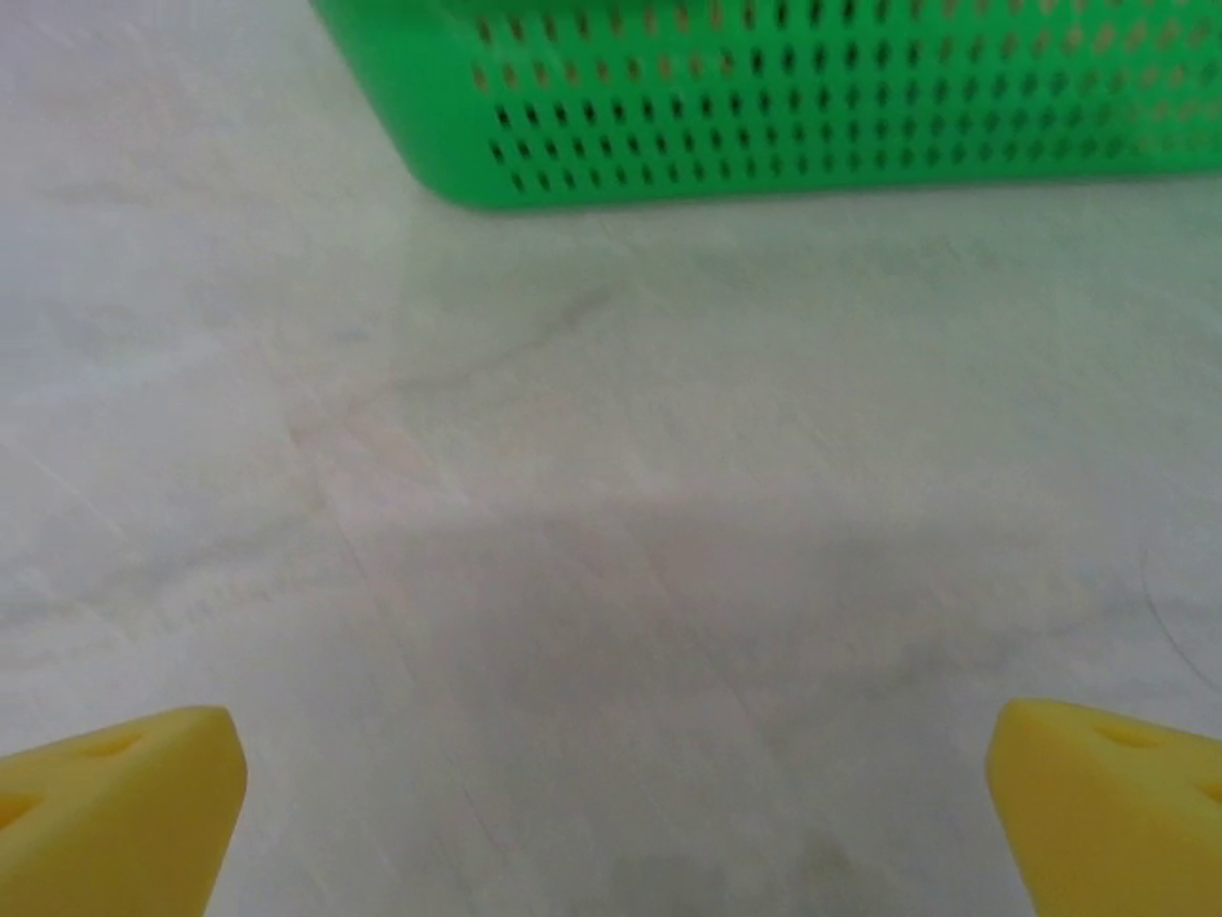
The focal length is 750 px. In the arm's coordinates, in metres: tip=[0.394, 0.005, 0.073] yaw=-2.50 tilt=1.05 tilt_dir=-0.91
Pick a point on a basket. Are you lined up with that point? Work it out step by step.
Basket: pixel (766, 113)
Going straight down, the gripper lands at: (623, 821)
Gap right in the picture ≈ 0.040 m
Gap up in the picture ≈ 0.161 m
Picture right, in the arm's axes = (cos(yaw), sin(yaw)) = (cos(-2.50), sin(-2.50)) = (-0.801, -0.598)
Picture up, in the arm's axes = (-sin(yaw), cos(yaw)) = (0.598, -0.801)
Move = gap right × picture right + gap up × picture up = 0.040 × (-0.801, -0.598) + 0.161 × (0.598, -0.801) = (0.064, -0.153) m
Target = tip + move = (0.394, 0.005) + (0.064, -0.153) = (0.458, -0.148) m
Distance to move = √(0.064² + (-0.153)²) = 0.166 m
Lined up (within 0.02 m)? 0.166 ≥ 0.02, so no
